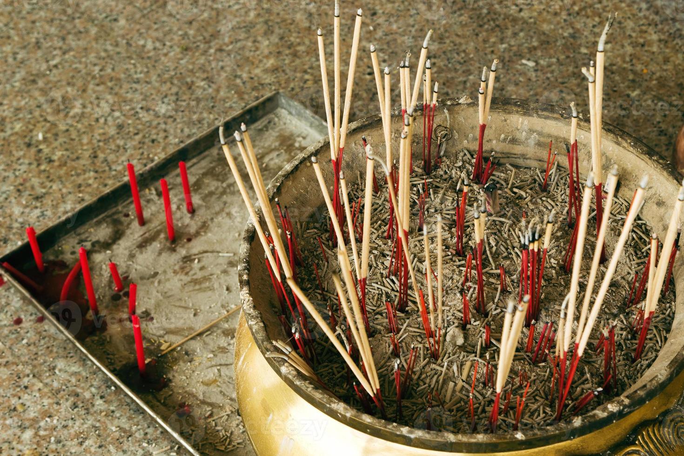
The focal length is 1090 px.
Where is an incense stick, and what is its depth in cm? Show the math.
Position in the image: (613, 263)
Endpoints: (579, 355), (647, 176)
Apparent size = √((647 − 579)² + (355 − 176)²) = 191 px
True size ≈ 16.2 cm
Depth = focal length × true size ÷ apparent size = 1090 × 16.2 ÷ 191 = 92.5 cm
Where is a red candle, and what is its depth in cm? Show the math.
Position in the image: (87, 280)
Endpoints: (81, 247), (95, 314)
Apparent size = √((95 − 81)² + (314 − 247)²) = 68 px
True size ≈ 8.5 cm
Depth = focal length × true size ÷ apparent size = 1090 × 8.5 ÷ 68 = 136.2 cm
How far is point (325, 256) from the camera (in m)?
1.189
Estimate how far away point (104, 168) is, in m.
1.636
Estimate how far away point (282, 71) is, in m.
1.809
